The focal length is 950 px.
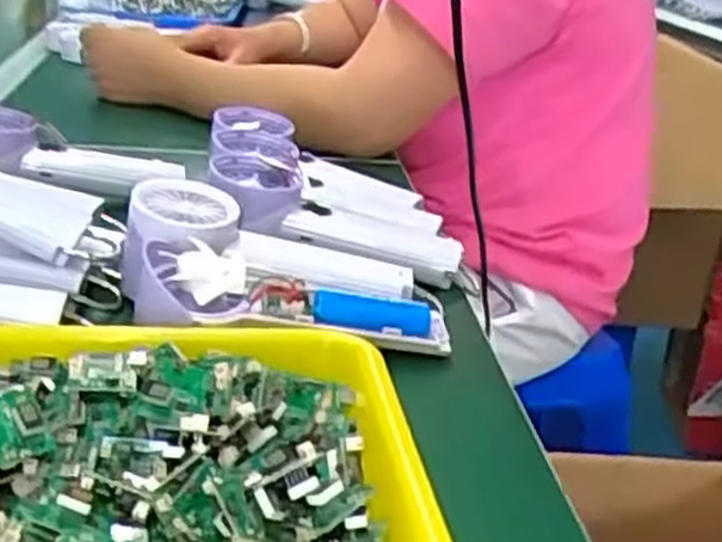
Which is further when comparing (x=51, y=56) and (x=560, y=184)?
(x=51, y=56)

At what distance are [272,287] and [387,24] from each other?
1.190ft

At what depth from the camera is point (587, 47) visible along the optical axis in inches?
36.13

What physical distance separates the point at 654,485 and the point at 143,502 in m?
0.750

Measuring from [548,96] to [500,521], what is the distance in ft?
1.910

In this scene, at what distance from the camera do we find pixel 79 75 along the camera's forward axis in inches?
39.91

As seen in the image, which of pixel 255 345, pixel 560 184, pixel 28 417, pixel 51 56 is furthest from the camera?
pixel 51 56

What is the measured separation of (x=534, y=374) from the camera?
3.464 feet

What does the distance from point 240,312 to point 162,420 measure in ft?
0.373

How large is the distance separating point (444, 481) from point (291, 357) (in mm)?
98

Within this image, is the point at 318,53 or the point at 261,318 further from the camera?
the point at 318,53

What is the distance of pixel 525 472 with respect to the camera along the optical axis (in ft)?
1.532

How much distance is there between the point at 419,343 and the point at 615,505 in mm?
558

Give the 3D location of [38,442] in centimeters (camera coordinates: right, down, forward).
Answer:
(-12.7, 6.8, 37.7)

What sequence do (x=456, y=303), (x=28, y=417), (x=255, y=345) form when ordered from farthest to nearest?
(x=456, y=303) > (x=255, y=345) > (x=28, y=417)

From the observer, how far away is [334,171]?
0.708 metres

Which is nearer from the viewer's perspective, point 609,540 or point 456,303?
point 456,303

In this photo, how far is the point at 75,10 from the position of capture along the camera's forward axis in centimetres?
117.2

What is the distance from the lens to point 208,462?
1.244 ft

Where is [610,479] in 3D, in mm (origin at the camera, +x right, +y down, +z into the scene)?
(258, 215, 990)

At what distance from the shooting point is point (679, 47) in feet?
4.773

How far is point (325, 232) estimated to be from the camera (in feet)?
1.989

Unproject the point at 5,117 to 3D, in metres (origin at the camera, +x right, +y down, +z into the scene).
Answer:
(-0.250, -0.108, 0.666)
